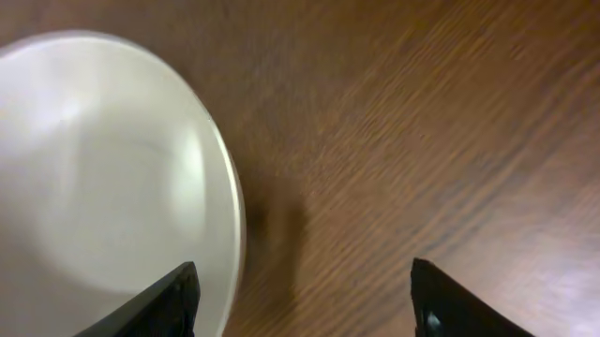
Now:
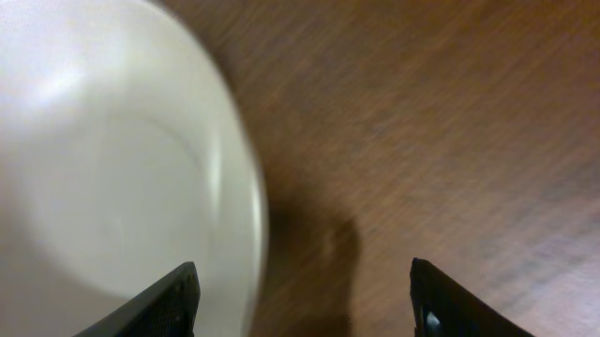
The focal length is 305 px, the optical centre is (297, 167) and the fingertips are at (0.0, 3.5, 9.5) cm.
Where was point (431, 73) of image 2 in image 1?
[366, 96]
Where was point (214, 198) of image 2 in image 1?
[198, 197]
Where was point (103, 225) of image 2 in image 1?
[99, 230]
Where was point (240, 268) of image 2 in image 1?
[222, 262]
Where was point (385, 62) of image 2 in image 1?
[331, 88]
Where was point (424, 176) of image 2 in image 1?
[364, 175]
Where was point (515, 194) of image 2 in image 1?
[433, 184]
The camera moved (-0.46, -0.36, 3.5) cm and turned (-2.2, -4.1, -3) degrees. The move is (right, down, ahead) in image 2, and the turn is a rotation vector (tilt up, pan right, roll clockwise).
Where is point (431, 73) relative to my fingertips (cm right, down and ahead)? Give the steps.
Match in image 1: (366, 96)
Lens distortion: small
With the camera's turn undone = (366, 96) rotated by (2.2, 4.1, 3) degrees = (394, 86)
Disparity in x = 394 - 431 = -37 px
Pixels from centre = 394 - 297 = 97 px
Depth = (focal length * move right - pixels from centre * move ahead) / disparity = (305 * (-0.46) - 97 * 3.5) / (-37) = (-140.3 - 339.5) / (-37) = -479.8 / (-37) = 13.0 cm
Right of the camera = (x - centre x) * depth / focal length = (431 - 297) * 13.0 / 305 = 5.7 cm
Down from the camera = (y - centre y) * depth / focal length = (73 - 167) * 13.0 / 305 = -4.0 cm
Offset = (right, down, depth) - fingertips = (5.7, -4.0, 13.0) - (0.0, 3.5, 9.5) = (5.7, -7.5, 3.5) cm
Is that point where the fingertips would close? no
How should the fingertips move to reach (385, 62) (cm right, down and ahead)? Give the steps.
Match in image 1: (331, 88)
Lens distortion: small
With the camera's turn undone = (331, 88) rotated by (2.2, 4.1, 3) degrees = (358, 77)
Disparity in x = 358 - 385 = -27 px
Pixels from centre = 358 - 297 = 61 px
Depth = (focal length * move right - pixels from centre * move ahead) / disparity = (305 * (-0.46) - 61 * 3.5) / (-27) = (-140.3 - 213.5) / (-27) = -353.8 / (-27) = 13.1 cm
Right of the camera = (x - centre x) * depth / focal length = (385 - 297) * 13.1 / 305 = 3.8 cm
Down from the camera = (y - centre y) * depth / focal length = (62 - 167) * 13.1 / 305 = -4.5 cm
Offset = (right, down, depth) - fingertips = (3.8, -4.5, 13.1) - (0.0, 3.5, 9.5) = (3.8, -8.0, 3.6) cm
Is that point where the fingertips would close? no
